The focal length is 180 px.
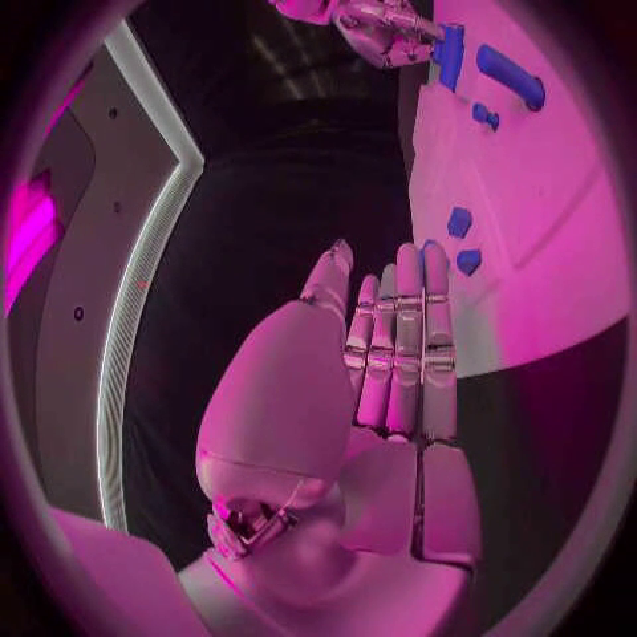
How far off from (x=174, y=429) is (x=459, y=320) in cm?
114.7

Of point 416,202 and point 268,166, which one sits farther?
point 268,166

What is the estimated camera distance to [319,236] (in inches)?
33.18

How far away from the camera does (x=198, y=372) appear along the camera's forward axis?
2.442ft

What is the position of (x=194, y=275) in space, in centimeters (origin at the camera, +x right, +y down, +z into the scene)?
(-75.4, -20.4, 90.6)

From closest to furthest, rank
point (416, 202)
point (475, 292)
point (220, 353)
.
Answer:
1. point (475, 292)
2. point (416, 202)
3. point (220, 353)

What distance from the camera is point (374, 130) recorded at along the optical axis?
3.459ft

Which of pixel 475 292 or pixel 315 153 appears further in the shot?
pixel 315 153

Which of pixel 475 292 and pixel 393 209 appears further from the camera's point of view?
pixel 393 209

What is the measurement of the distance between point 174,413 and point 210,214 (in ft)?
3.443

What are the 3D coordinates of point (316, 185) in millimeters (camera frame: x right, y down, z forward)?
(-20, -633, 952)

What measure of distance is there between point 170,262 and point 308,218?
3.335 ft

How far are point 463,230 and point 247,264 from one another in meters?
0.904

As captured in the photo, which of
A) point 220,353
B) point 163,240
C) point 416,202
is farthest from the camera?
point 163,240

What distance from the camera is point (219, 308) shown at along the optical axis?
81.5 centimetres

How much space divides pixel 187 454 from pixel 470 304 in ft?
3.615

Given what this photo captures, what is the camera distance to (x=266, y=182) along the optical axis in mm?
1031

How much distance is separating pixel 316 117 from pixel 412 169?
1.249 meters

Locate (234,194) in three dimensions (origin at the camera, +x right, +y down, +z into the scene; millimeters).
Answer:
(-602, -695, 1058)

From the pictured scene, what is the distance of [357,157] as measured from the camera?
3.242ft

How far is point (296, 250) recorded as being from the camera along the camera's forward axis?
83.8 cm

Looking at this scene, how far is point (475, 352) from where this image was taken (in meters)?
0.114

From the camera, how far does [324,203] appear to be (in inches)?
35.43
